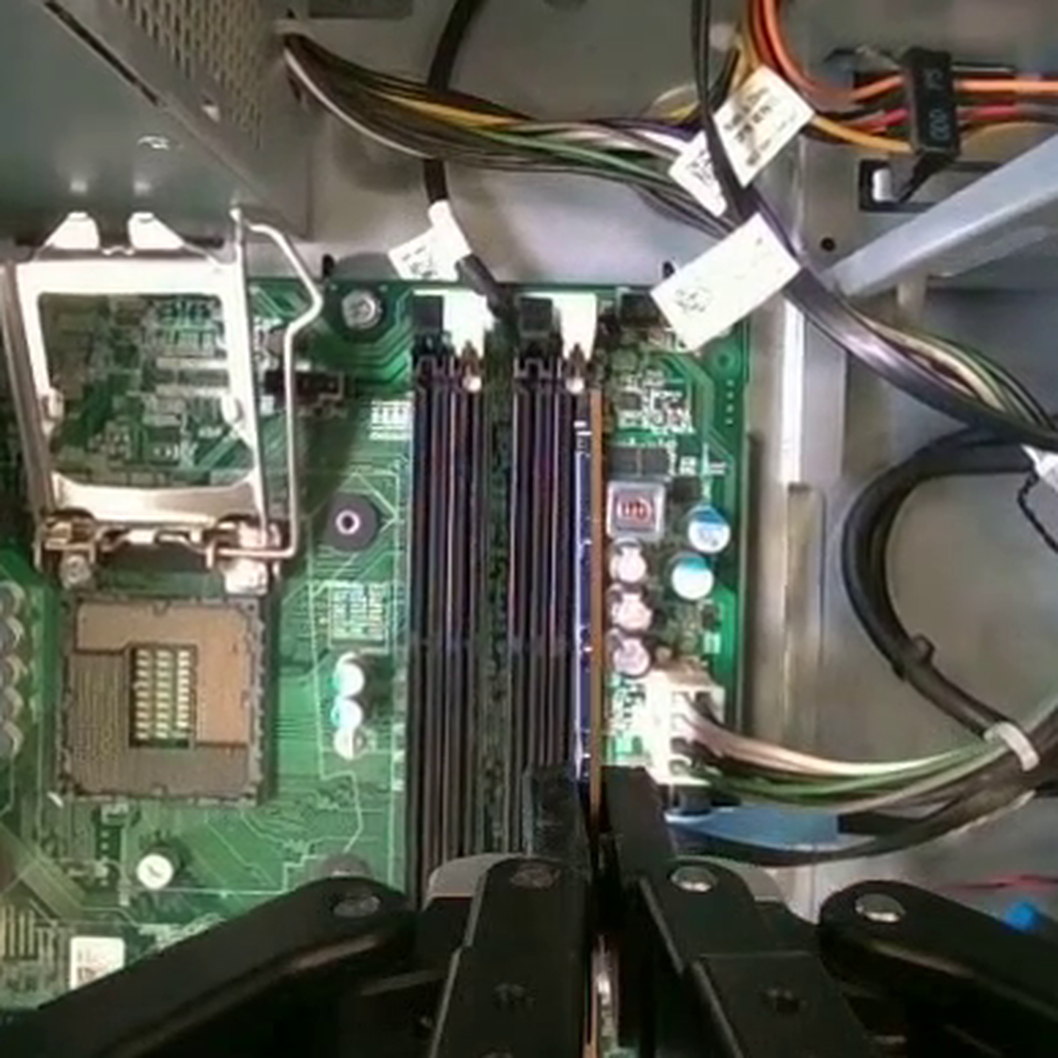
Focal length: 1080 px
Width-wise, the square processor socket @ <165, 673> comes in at 0.040 m.
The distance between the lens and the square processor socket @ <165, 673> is 0.222 m.
